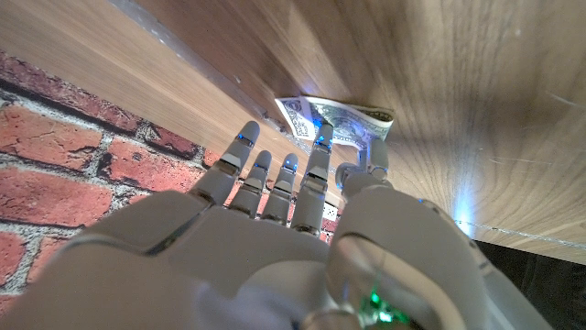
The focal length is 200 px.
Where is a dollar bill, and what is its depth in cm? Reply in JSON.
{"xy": [361, 123], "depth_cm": 14.3}
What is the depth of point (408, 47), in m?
0.087
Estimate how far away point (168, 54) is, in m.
0.143
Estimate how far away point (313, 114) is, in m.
0.152
